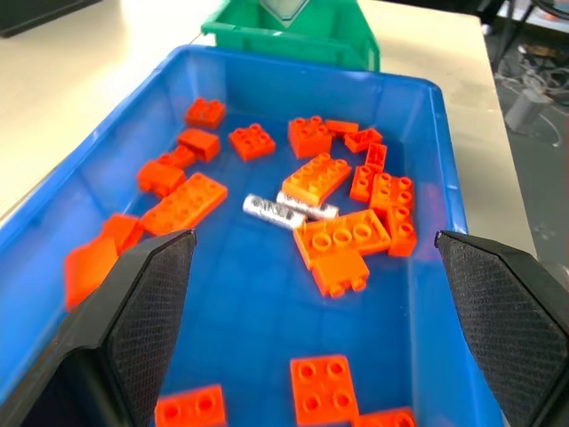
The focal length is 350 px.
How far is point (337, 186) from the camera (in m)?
0.269
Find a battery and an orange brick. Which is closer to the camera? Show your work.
Battery: at (258, 206), depth ≈ 24.6 cm
Orange brick: at (323, 387), depth ≈ 17.1 cm
Comparison: 17.1 < 24.6
Closer: orange brick
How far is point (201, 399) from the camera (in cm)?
16.2
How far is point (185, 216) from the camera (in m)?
0.235
